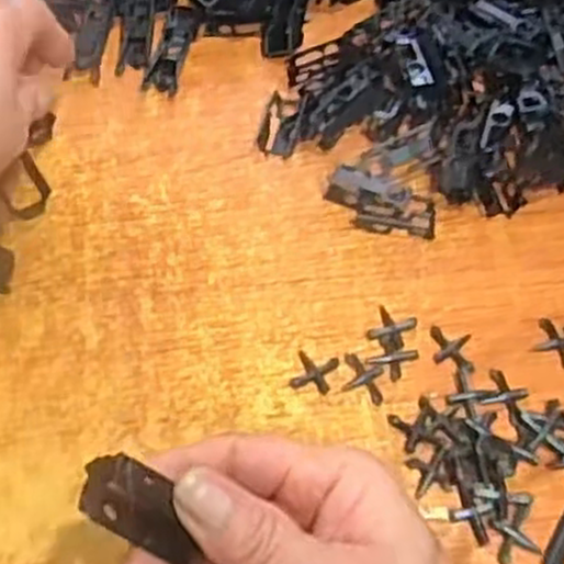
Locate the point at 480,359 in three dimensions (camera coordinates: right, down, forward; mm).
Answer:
(86, 32, 393)

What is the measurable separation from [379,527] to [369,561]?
0.01m

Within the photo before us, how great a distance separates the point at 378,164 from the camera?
1.438 feet

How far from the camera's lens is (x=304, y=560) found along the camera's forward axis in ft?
0.91

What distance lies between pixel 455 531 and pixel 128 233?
0.623ft

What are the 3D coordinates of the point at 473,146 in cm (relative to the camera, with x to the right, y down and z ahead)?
(9.6, -6.9, 43.0)

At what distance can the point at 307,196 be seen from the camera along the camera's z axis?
0.43 meters

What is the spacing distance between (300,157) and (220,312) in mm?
101

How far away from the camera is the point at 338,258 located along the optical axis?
0.41m

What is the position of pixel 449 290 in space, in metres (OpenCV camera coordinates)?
(0.078, 0.002, 0.413)

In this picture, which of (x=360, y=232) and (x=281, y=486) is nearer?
(x=281, y=486)

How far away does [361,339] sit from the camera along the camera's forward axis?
0.39 meters

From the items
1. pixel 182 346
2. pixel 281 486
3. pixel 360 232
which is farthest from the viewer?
pixel 360 232

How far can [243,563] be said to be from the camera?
27.9 cm

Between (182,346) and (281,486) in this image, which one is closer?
(281,486)

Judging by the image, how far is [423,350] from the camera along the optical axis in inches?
15.44

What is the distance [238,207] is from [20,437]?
14.9cm

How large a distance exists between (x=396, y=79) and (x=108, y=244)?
0.578ft

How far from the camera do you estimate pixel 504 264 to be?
42.5cm

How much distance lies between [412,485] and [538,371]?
0.08 meters

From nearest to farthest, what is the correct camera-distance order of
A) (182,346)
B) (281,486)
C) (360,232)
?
1. (281,486)
2. (182,346)
3. (360,232)

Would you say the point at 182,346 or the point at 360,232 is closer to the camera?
the point at 182,346

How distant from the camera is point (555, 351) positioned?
39.7 cm
